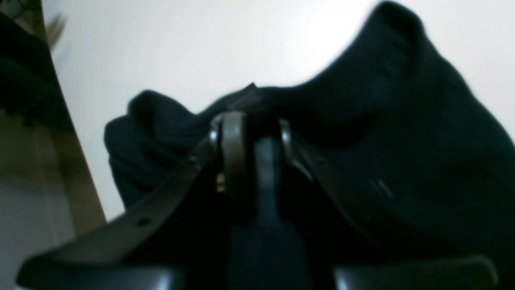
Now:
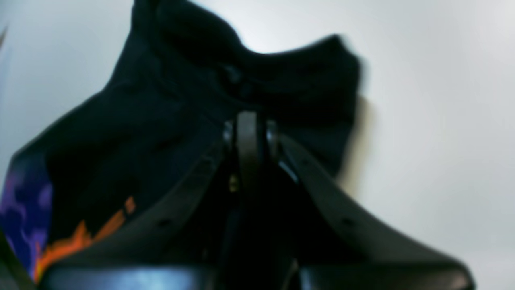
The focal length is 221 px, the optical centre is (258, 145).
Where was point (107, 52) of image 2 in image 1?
[290, 46]
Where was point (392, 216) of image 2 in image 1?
out of view
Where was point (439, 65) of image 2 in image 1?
out of view
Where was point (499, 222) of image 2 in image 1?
out of view
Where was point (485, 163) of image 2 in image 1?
out of view
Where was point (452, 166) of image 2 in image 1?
out of view
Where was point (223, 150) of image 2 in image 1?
on the gripper
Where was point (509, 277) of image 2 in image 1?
out of view
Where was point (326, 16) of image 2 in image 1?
out of view
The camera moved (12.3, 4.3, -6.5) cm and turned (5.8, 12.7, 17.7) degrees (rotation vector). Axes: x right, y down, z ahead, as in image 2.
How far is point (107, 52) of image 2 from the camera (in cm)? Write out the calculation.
Same point in image 1: (290, 46)
Lens distortion: small
Corrected for the turn = (290, 46) rotated by (-5.8, -12.7, -17.7) degrees = (214, 74)
Shift in x = 214 - 107 = 107 px
Pixels from centre = 214 - 258 = -44 px
Depth = (focal length × move right - pixels from centre × move ahead) / shift = (221 × 12.3 - (-44) × (-6.5)) / 107 = (2718.3 - 286) / 107 = 2432.3 / 107 = 22.7 cm
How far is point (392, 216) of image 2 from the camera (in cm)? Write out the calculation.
Same point in image 1: out of view, so can't triangulate
Depth ≈ 14.4 cm
